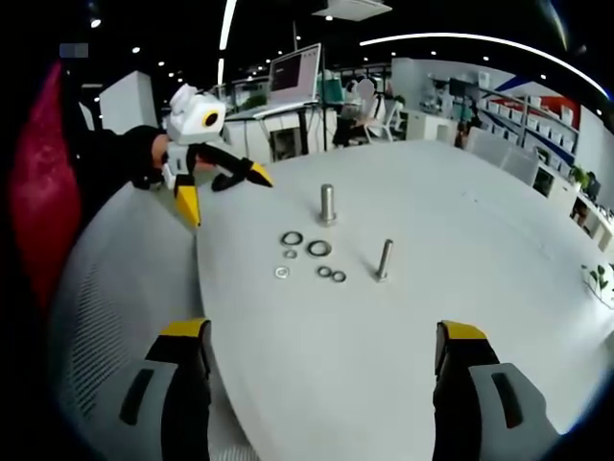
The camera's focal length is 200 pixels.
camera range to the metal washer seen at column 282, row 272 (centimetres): 26.3
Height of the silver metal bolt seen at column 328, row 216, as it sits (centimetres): 6.5
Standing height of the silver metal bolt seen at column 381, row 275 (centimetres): 5.8
